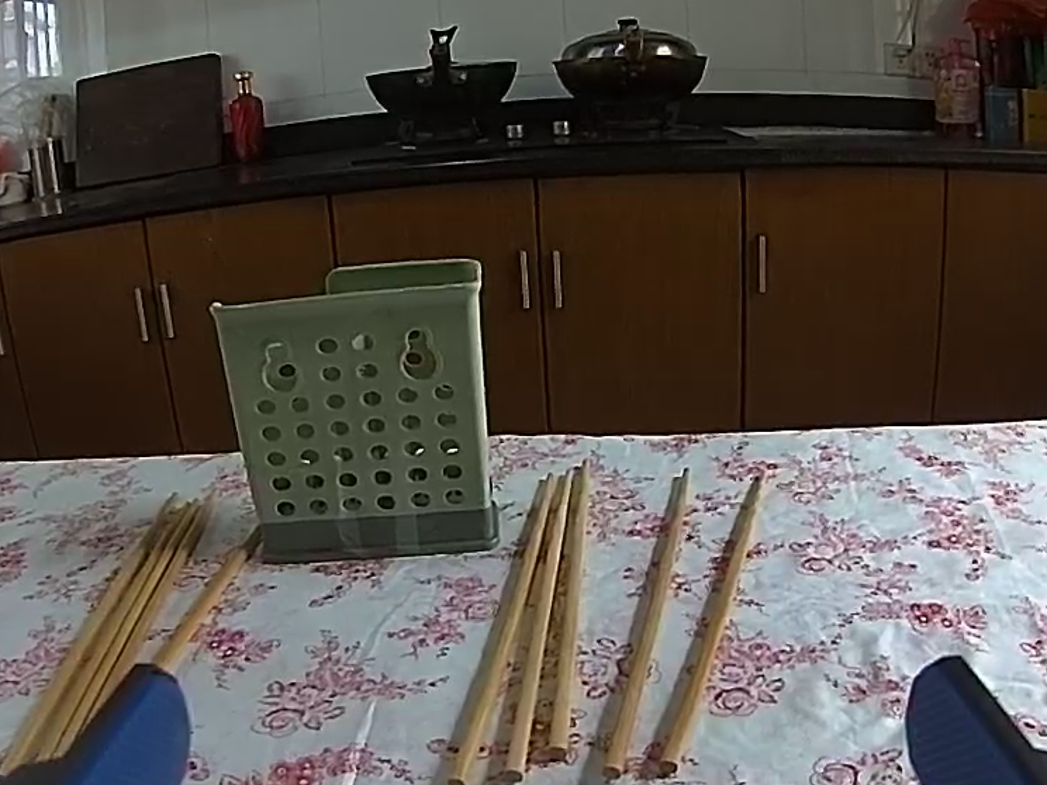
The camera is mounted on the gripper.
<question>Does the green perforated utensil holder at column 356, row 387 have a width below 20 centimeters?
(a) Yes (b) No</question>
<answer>a</answer>
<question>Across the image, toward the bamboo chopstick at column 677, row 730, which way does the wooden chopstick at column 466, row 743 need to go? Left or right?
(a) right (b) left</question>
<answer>a</answer>
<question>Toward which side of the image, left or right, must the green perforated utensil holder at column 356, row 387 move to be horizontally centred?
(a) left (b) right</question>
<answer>b</answer>
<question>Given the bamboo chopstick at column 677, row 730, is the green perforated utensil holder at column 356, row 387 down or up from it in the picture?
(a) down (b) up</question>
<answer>b</answer>
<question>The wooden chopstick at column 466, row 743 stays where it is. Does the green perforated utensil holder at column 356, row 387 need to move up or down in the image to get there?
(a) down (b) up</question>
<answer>a</answer>
